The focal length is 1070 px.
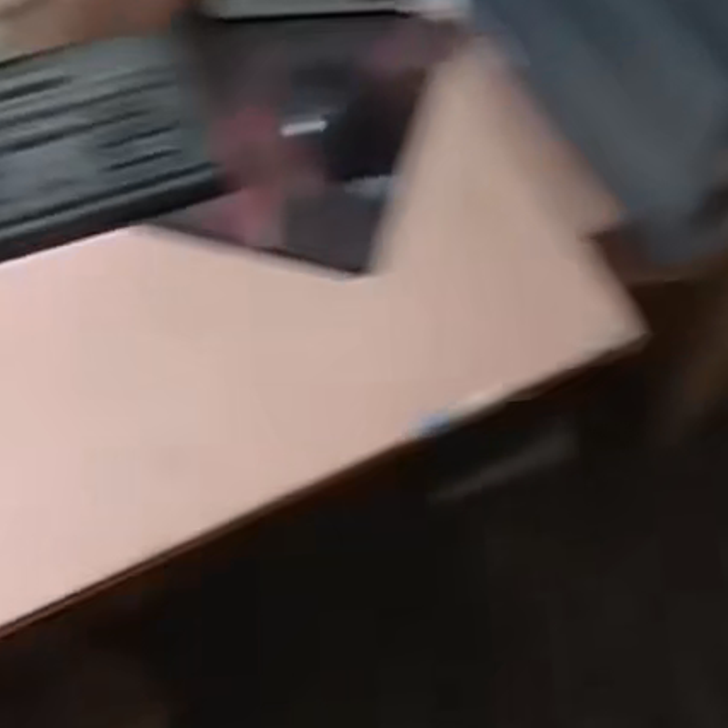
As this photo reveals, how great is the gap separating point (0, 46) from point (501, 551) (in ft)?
2.629

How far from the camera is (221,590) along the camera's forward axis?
0.948 metres

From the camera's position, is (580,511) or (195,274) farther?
(580,511)

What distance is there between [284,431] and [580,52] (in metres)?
0.337

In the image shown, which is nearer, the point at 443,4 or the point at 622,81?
the point at 622,81

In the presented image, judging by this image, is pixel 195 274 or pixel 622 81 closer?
pixel 622 81

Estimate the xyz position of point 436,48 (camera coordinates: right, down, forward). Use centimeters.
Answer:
(5.9, -25.5, 86.0)

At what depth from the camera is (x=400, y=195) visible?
77.4 centimetres

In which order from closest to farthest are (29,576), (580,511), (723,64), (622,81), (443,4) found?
1. (723,64)
2. (622,81)
3. (29,576)
4. (443,4)
5. (580,511)

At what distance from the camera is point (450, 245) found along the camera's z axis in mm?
751

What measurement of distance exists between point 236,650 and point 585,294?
0.457 metres

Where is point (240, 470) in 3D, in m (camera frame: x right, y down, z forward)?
(-0.089, 0.077, 0.785)

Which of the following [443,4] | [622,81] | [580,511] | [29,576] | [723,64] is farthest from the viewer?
[580,511]

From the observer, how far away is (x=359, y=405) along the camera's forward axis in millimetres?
774

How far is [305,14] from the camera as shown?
84.7cm

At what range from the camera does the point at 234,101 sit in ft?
2.638

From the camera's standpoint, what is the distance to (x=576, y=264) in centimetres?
73.3

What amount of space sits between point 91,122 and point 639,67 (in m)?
0.390

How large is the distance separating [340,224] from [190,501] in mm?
228

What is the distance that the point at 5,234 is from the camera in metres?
0.759

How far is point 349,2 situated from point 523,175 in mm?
205

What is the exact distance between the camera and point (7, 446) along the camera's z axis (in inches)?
29.85

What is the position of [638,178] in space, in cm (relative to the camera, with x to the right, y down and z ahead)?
(18.6, -12.6, 71.5)
